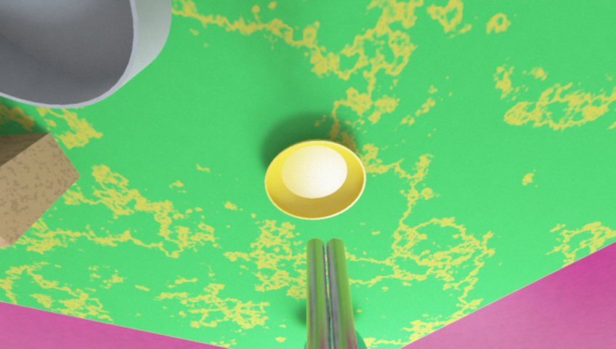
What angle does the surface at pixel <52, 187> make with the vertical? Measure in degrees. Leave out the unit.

0

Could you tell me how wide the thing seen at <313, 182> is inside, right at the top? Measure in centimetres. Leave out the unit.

6.2

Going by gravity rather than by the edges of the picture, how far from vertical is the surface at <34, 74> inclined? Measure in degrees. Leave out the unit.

2

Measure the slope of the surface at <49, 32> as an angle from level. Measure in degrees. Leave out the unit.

0

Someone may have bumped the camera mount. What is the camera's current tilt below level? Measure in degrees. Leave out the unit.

52

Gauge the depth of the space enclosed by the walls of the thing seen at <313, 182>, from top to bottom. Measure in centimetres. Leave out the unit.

1.1

